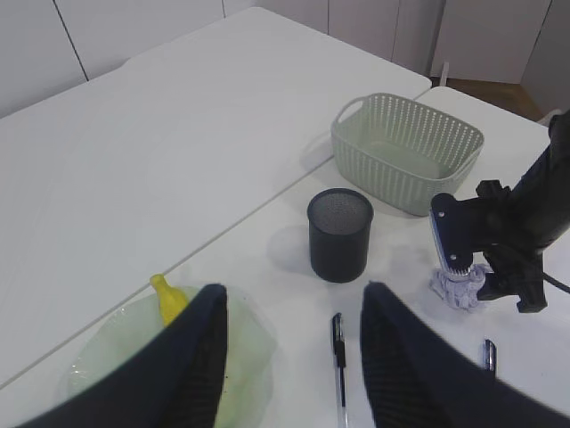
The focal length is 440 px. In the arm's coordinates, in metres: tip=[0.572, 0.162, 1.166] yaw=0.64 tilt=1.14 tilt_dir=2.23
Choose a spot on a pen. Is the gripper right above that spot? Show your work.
Pen: pixel (338, 357)
Spot straight below the gripper: below the picture
Error right in the picture ≈ 0.045 m
Error up in the picture ≈ 0.166 m
Picture right, in the arm's axes = (cos(yaw), sin(yaw)) = (cos(0.64), sin(0.64)) = (0.802, 0.597)
Picture up, in the arm's axes = (-sin(yaw), cos(yaw)) = (-0.597, 0.802)
Move = error right × picture right + error up × picture up = 0.045 × (0.802, 0.597) + 0.166 × (-0.597, 0.802) = (-0.063, 0.160) m
New position = tip + move = (0.572, 0.162) + (-0.063, 0.160) = (0.509, 0.322) m
Length of the move = √((-0.063)² + 0.160²) = 0.172 m
Lined up (within 0.02 m)? 0.172 ≥ 0.02, so no
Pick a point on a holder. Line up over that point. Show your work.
Holder: pixel (338, 234)
Spot straight below the gripper: below the picture
Error right in the picture ≈ 0.048 m
Error up in the picture ≈ 0.272 m
Picture right, in the arm's axes = (cos(yaw), sin(yaw)) = (cos(0.64), sin(0.64)) = (0.802, 0.597)
Picture up, in the arm's axes = (-sin(yaw), cos(yaw)) = (-0.597, 0.802)
Move = error right × picture right + error up × picture up = 0.048 × (0.802, 0.597) + 0.272 × (-0.597, 0.802) = (-0.124, 0.247) m
New position = tip + move = (0.572, 0.162) + (-0.124, 0.247) = (0.448, 0.409) m
Length of the move = √((-0.124)² + 0.247²) = 0.276 m
Lined up before the move (within 0.02 m)? 0.276 ≥ 0.02, so no
